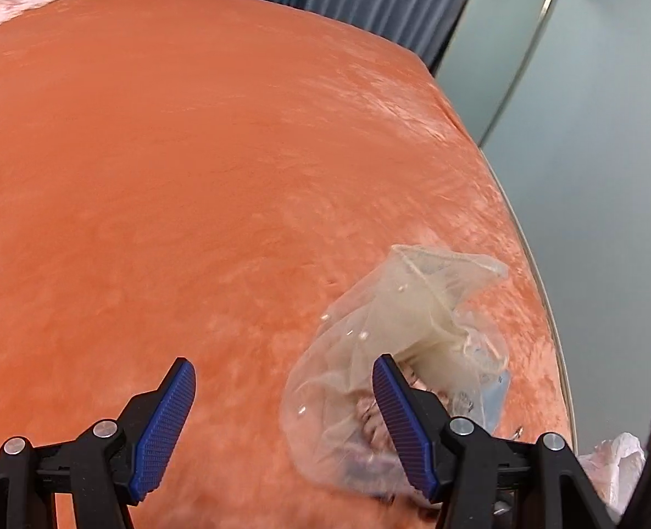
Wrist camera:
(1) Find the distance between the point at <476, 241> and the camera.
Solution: About 0.438 m
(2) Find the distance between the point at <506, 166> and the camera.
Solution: About 1.674 m
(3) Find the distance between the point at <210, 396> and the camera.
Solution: About 0.206 m
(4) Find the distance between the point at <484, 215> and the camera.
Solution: About 0.495 m
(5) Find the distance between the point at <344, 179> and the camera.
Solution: About 0.408 m
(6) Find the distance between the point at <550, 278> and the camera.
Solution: About 1.252 m
